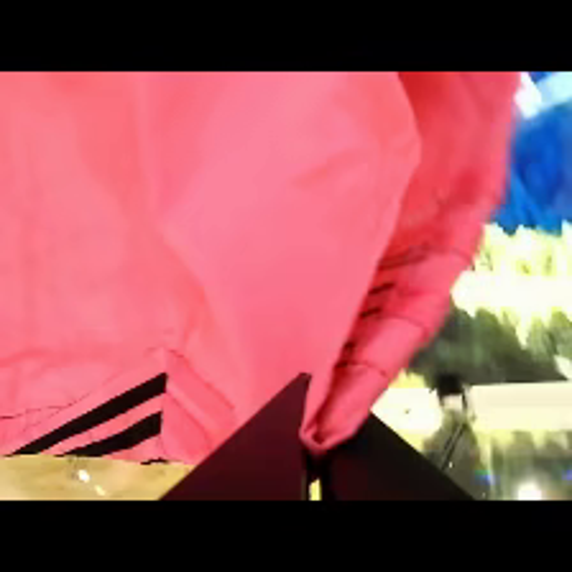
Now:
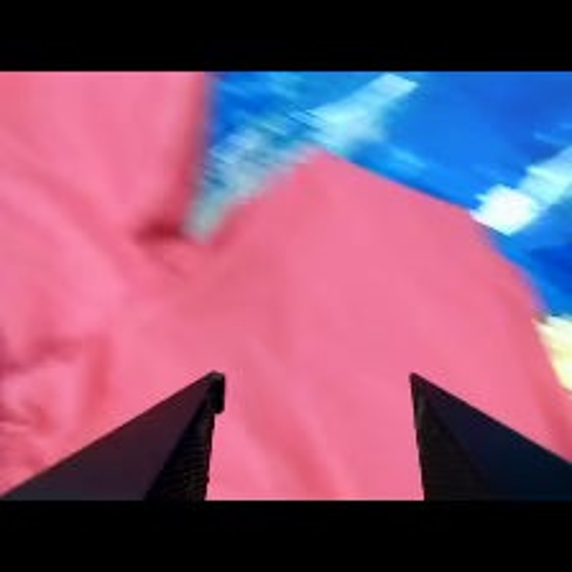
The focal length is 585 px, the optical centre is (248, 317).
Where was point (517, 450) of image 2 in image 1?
on the gripper
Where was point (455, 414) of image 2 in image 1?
on the gripper
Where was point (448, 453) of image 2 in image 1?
on the gripper
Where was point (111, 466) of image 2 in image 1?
on the gripper
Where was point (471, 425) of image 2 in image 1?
on the gripper
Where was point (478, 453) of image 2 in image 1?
on the gripper
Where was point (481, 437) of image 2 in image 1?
on the gripper
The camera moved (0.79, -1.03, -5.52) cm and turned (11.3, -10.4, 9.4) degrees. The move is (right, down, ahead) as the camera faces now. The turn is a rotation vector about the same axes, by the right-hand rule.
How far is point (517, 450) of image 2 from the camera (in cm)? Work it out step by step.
Match in image 1: it moves with the camera, so can't triangulate
Estimated depth ~ 11.7 cm
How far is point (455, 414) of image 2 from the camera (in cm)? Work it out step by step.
Match in image 1: it moves with the camera, so can't triangulate
Estimated depth ~ 13.6 cm
